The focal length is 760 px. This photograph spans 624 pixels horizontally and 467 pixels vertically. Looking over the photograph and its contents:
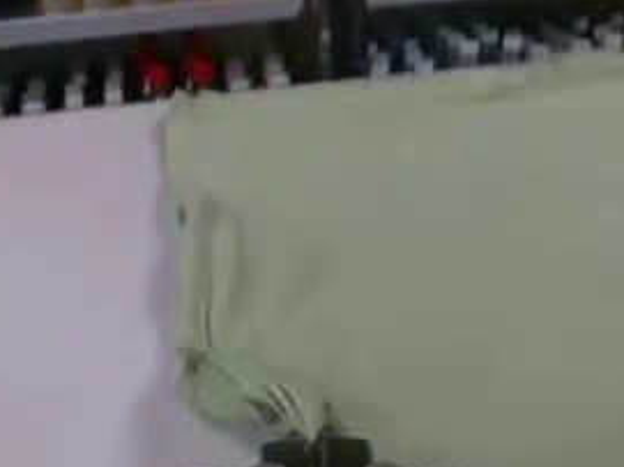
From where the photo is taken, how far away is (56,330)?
0.36 metres

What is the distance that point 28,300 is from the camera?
0.38 m

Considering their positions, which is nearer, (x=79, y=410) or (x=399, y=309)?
(x=79, y=410)

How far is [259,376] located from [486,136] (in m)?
0.28

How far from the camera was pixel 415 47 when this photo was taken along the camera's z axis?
1.50 meters

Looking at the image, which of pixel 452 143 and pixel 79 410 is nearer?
pixel 79 410

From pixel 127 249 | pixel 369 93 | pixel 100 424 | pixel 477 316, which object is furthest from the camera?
pixel 369 93

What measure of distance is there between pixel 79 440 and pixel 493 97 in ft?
1.34

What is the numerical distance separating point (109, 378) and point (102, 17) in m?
1.03

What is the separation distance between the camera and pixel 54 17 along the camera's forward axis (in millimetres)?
1218

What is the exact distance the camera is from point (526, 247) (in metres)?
0.41

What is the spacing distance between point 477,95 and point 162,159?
9.66 inches

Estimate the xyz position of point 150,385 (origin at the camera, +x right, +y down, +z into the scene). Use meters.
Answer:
(-0.069, 0.065, 0.321)

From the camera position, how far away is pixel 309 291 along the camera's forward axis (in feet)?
1.25

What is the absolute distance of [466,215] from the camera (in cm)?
44.3

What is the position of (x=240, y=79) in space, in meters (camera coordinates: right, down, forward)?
(-0.131, -0.277, 1.381)

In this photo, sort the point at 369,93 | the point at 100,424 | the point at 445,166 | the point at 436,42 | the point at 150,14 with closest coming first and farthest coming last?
the point at 100,424, the point at 445,166, the point at 369,93, the point at 150,14, the point at 436,42

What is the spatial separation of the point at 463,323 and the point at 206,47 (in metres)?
1.22

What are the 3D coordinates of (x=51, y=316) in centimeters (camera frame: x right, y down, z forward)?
(-12.8, 4.1, 36.5)

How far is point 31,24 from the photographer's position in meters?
1.21

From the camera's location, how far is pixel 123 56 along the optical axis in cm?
148.5

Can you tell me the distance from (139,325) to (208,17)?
1.00 metres

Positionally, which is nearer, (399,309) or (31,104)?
(399,309)
